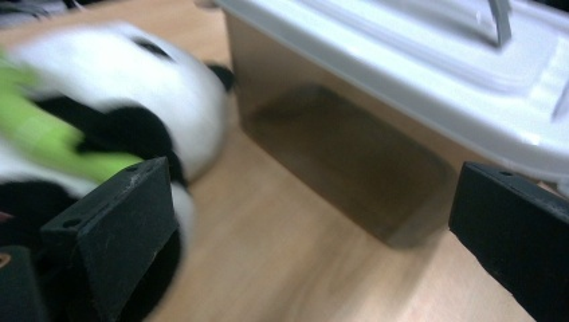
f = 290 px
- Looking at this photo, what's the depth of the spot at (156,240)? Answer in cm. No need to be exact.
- The depth is 7 cm.
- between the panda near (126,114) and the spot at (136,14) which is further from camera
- My answer is the spot at (136,14).
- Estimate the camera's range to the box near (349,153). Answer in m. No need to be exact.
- It's 0.19 m away.
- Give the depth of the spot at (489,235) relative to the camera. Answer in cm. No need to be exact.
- The camera is 7 cm from the spot at (489,235).
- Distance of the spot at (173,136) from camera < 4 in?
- No.
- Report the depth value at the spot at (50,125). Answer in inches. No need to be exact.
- 5 in, roughly.
